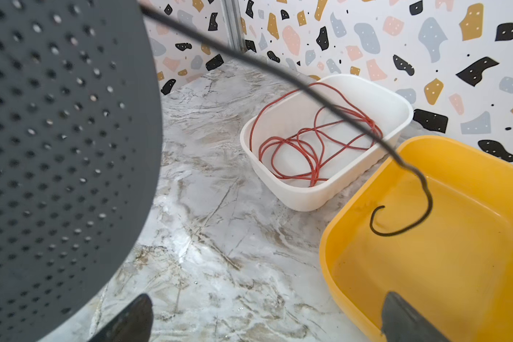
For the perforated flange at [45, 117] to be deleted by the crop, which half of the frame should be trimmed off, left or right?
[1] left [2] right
[1]
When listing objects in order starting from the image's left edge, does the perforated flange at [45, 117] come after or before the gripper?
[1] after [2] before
[2]
